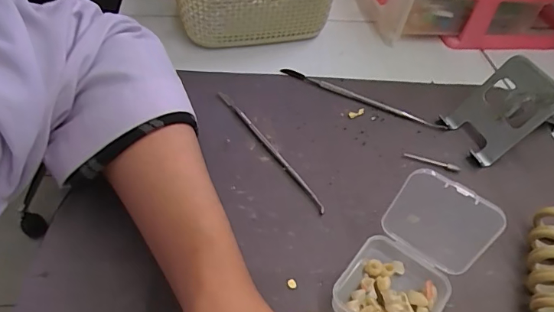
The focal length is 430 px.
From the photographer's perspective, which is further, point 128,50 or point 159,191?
point 128,50

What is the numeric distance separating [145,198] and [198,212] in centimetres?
3.8

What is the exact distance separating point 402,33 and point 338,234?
0.884 feet

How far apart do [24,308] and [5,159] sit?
0.083 meters

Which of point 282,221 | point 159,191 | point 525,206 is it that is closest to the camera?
point 159,191

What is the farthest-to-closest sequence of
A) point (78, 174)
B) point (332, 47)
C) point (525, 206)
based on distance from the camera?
point (332, 47), point (525, 206), point (78, 174)

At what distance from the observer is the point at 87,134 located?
262 mm

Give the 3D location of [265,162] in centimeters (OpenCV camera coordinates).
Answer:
(-0.9, 0.5, 33.0)

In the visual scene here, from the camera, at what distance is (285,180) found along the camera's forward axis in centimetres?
31.9

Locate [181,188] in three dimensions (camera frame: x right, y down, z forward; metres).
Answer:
(-0.052, 0.018, 0.235)

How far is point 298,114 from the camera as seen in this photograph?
1.211 ft

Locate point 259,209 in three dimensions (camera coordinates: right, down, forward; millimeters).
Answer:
(-13, 37, 300)

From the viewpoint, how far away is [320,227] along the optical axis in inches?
11.61

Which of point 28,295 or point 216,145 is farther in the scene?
point 216,145

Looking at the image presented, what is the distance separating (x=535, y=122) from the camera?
325 mm

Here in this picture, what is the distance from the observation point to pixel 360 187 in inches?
12.62

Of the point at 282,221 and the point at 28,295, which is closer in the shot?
the point at 28,295

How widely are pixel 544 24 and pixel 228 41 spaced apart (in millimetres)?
390

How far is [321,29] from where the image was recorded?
0.446 m

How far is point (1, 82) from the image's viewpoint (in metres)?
0.227

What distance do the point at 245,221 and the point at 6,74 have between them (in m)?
0.165

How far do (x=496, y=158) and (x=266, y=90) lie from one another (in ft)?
0.665

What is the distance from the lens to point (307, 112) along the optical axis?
1.224 ft
